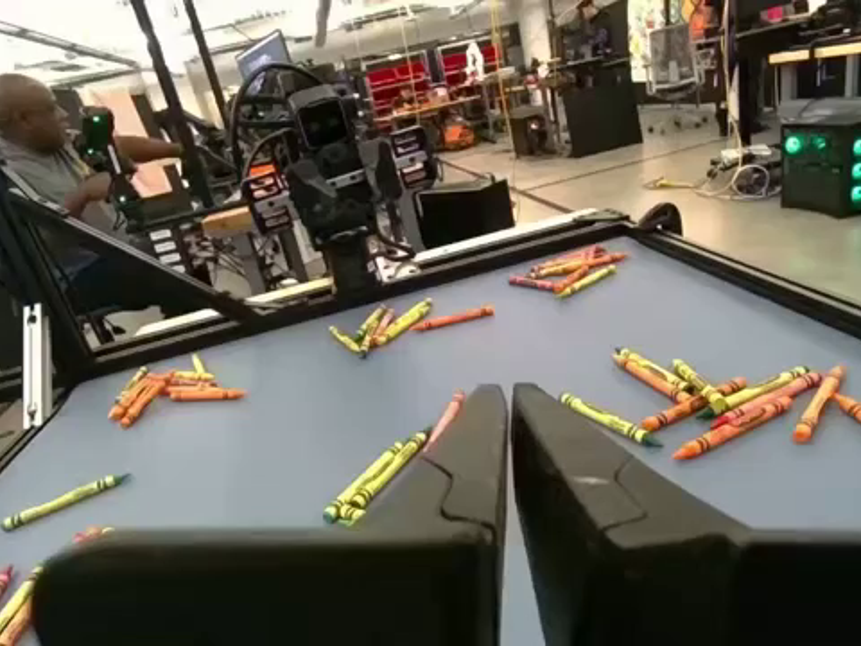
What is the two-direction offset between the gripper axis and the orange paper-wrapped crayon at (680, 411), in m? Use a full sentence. In gripper coordinates, pointing the fingers straight at the orange paper-wrapped crayon at (680, 411) calls for a shift of 0.140 metres right and 0.136 metres down.
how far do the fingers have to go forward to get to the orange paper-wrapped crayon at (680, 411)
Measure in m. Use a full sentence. Only counting the approach direction, the orange paper-wrapped crayon at (680, 411) is forward of the fingertip plane by 0.245 metres.
